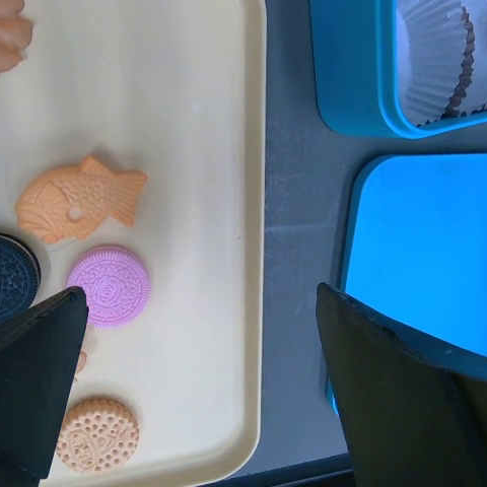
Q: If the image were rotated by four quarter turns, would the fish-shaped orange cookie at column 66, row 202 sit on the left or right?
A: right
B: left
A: B
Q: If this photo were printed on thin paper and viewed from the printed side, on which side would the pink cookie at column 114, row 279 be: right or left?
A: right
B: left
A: B
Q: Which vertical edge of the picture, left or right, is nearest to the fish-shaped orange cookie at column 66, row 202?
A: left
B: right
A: A
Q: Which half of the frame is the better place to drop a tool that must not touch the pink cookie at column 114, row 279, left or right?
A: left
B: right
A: B
